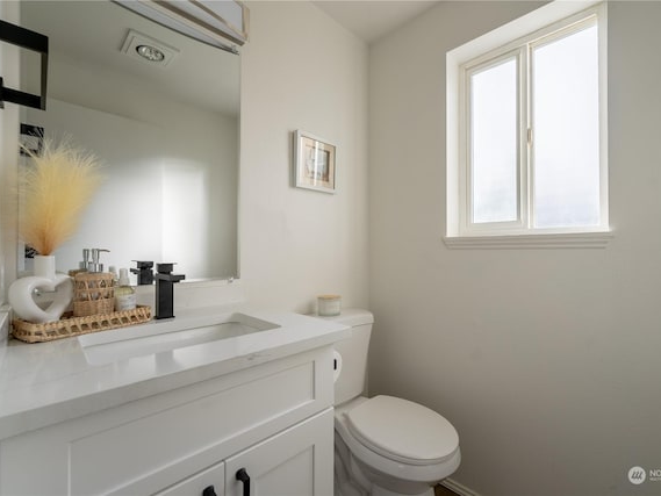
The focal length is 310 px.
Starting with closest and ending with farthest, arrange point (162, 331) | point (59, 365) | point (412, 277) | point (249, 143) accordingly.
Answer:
point (59, 365) → point (162, 331) → point (249, 143) → point (412, 277)

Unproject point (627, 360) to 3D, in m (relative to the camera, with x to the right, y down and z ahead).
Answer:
(1.00, 0.38, 1.00)

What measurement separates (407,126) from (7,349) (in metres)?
1.69

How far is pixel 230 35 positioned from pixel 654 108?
4.85 feet

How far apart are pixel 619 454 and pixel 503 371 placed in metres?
0.41

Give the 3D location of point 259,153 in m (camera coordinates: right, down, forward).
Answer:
(-0.29, -0.40, 1.32)

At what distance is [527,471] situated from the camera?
1213 mm

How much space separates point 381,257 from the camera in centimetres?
176

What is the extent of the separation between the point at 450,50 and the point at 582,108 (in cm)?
64

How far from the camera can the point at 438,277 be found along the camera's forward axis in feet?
4.91

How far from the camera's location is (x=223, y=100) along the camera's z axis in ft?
3.99

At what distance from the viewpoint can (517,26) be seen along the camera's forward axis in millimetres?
1268

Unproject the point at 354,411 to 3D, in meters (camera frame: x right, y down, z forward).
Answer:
(0.10, 0.67, 1.26)

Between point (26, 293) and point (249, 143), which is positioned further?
point (249, 143)

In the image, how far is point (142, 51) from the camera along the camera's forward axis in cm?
104

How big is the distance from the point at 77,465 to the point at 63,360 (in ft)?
0.71

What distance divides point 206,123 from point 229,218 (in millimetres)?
363

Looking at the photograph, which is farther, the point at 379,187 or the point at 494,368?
the point at 379,187

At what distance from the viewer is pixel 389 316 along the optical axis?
67.2 inches

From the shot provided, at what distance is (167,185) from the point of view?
43.0 inches

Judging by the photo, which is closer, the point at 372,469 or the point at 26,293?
the point at 26,293

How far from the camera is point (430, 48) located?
1.53 m

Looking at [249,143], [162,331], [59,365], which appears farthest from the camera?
[249,143]
